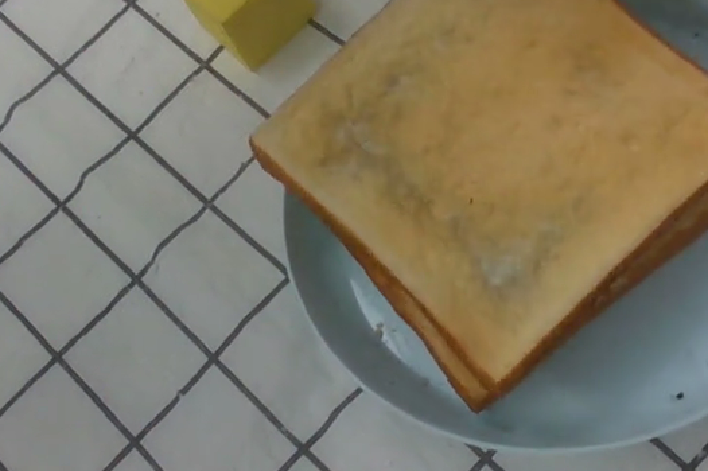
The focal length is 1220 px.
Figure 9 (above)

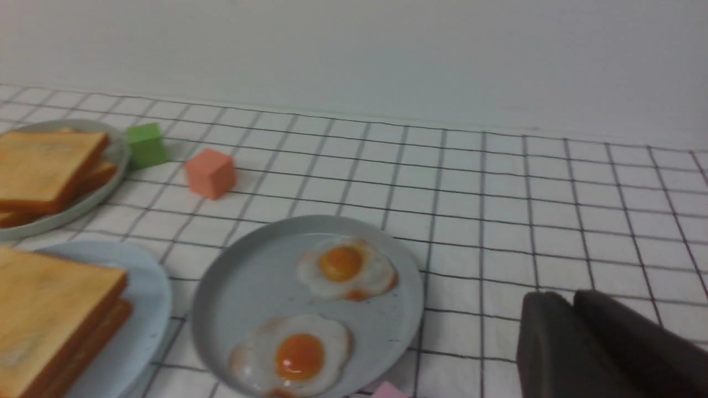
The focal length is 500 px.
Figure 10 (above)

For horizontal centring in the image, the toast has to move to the right.
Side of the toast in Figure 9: right.
